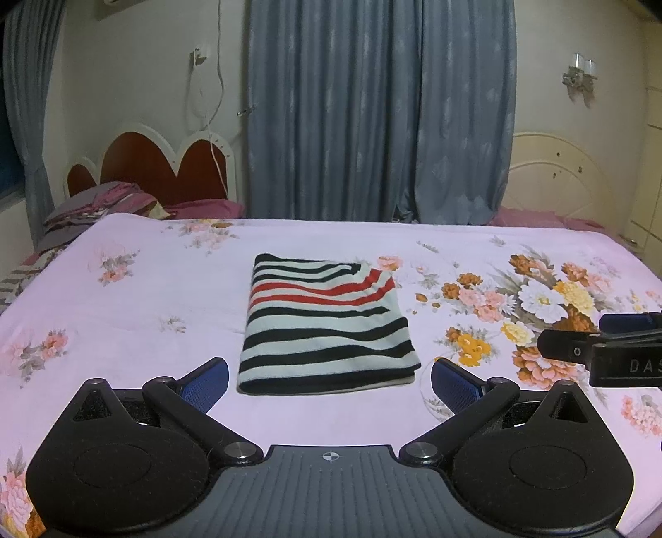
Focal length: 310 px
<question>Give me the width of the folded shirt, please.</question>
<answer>About 22.0 centimetres.</answer>
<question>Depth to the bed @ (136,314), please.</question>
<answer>About 45.2 centimetres.</answer>
